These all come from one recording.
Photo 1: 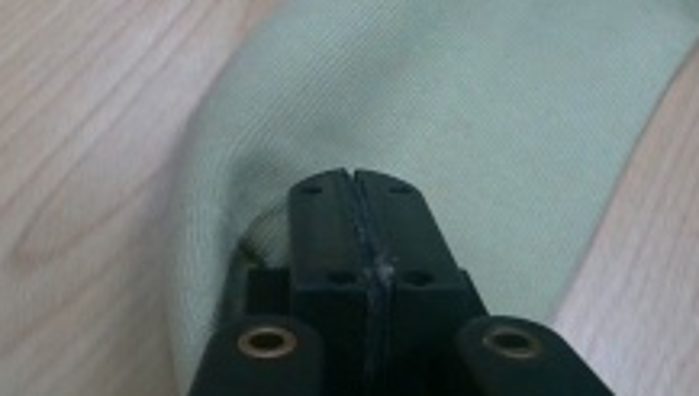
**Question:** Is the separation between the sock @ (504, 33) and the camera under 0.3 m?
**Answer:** yep

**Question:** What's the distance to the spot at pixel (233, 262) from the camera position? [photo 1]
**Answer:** Close to 0.094 m.

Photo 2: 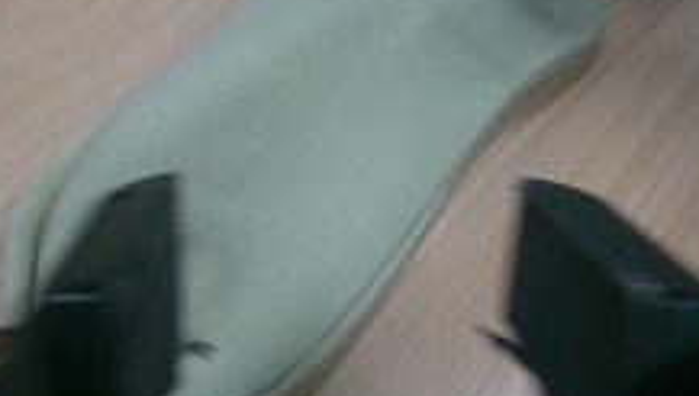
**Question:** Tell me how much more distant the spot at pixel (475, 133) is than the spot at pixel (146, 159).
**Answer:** Approximately 0.032 m.

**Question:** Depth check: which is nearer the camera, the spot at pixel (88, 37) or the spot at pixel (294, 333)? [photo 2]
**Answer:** Should be the spot at pixel (294, 333).

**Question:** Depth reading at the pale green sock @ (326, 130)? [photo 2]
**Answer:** 0.181 m, roughly.

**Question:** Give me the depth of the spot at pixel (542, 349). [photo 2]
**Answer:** The camera is 0.091 m from the spot at pixel (542, 349).

